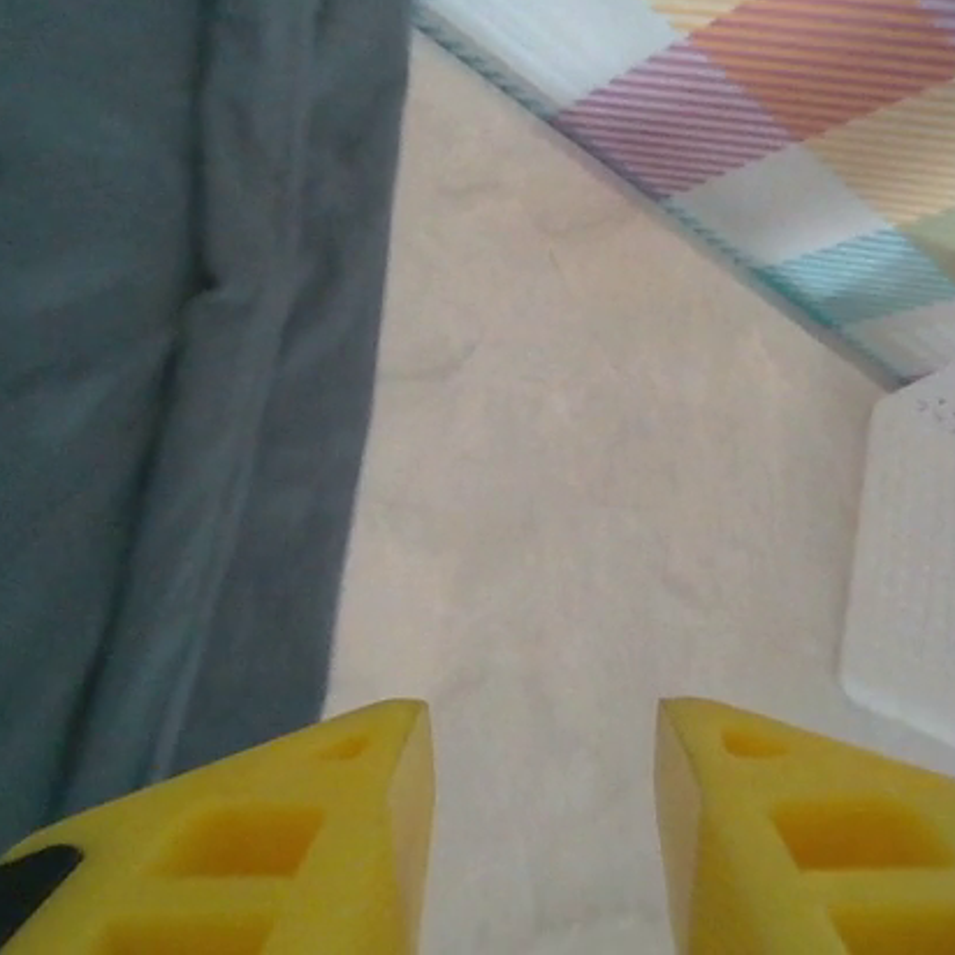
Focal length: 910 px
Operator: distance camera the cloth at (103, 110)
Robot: 31.1 cm
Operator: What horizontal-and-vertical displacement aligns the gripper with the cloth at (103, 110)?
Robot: Left 14.9 cm / up 2.6 cm
